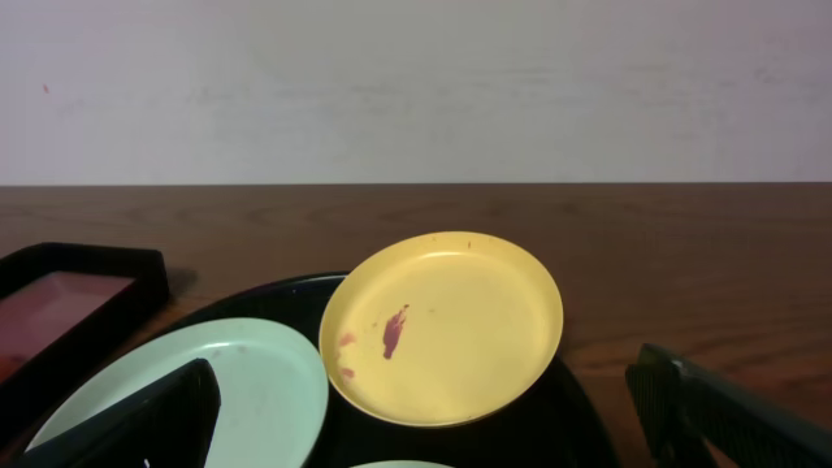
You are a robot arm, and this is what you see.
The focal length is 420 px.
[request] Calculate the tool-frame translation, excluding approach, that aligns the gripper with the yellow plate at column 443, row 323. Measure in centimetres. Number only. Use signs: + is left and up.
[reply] [-2.4, -13.2]
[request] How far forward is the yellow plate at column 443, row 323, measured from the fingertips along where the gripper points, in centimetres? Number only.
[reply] 20.2
